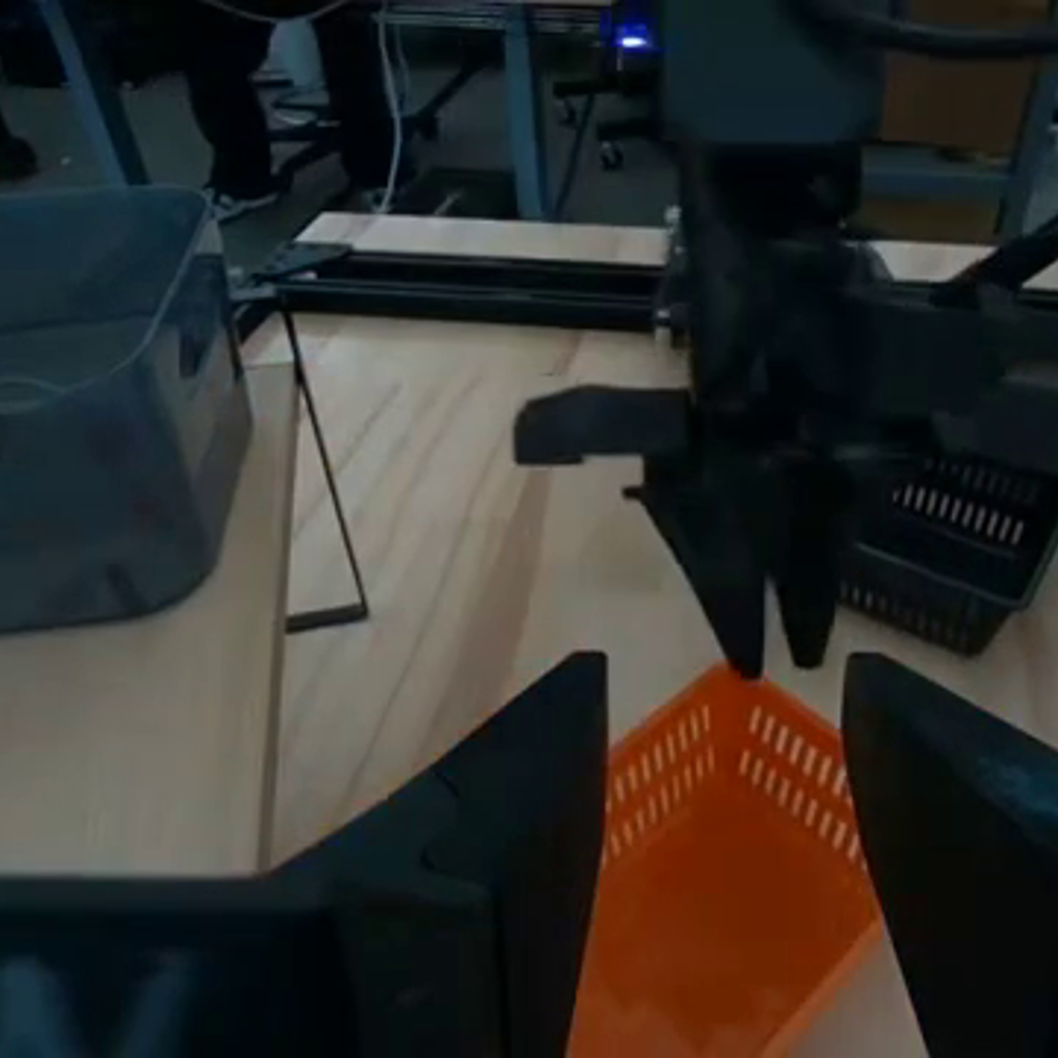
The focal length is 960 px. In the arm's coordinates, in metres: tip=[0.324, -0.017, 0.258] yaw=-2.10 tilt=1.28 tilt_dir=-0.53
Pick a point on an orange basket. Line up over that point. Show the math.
Orange basket: at (736, 930)
Going straight down, the gripper lands: below the picture
Error right in the picture ≈ 0.024 m
Error up in the picture ≈ 0.128 m
Picture right, in the arm's axes = (cos(yaw), sin(yaw)) = (cos(-2.10), sin(-2.10)) = (-0.505, -0.863)
Picture up, in the arm's axes = (-sin(yaw), cos(yaw)) = (0.863, -0.505)
Move = error right × picture right + error up × picture up = 0.024 × (-0.505, -0.863) + 0.128 × (0.863, -0.505) = (0.098, -0.085) m
New position = tip + move = (0.324, -0.017) + (0.098, -0.085) = (0.422, -0.102) m
Distance to move = √(0.098² + (-0.085)²) = 0.130 m
Already lined up (within 0.02 m)? 0.130 ≥ 0.02, so no
